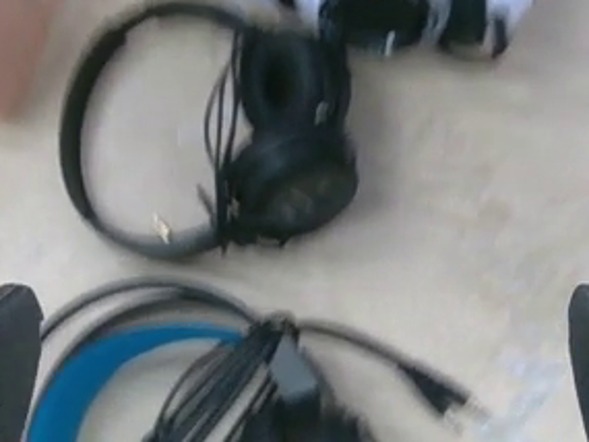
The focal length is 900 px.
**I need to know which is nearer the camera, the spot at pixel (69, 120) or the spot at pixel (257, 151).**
The spot at pixel (257, 151)

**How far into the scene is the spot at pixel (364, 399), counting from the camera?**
About 19.1 inches

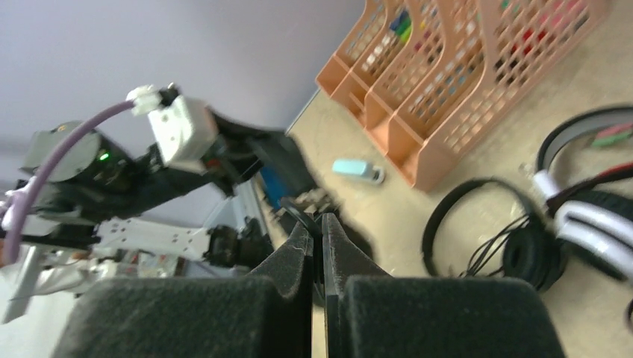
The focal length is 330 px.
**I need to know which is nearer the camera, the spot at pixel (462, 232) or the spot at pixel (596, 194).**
The spot at pixel (596, 194)

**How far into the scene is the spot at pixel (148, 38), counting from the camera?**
About 26.0 inches

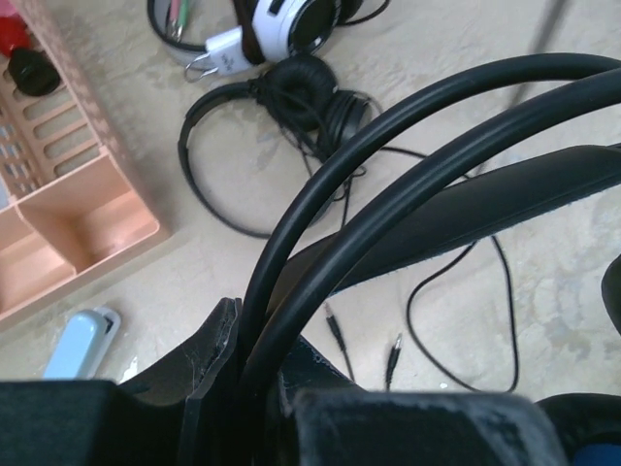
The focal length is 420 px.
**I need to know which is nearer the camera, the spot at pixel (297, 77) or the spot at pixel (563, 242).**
The spot at pixel (297, 77)

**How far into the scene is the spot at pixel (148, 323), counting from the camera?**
About 15.1 inches

